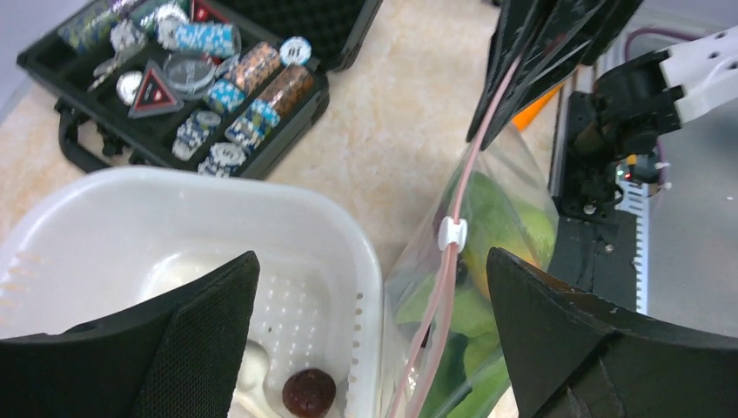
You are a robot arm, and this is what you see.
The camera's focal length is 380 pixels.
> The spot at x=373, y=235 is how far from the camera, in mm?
approx. 456mm
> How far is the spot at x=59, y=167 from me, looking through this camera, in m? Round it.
approx. 0.46m
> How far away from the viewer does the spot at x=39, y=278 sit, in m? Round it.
approx. 0.29m
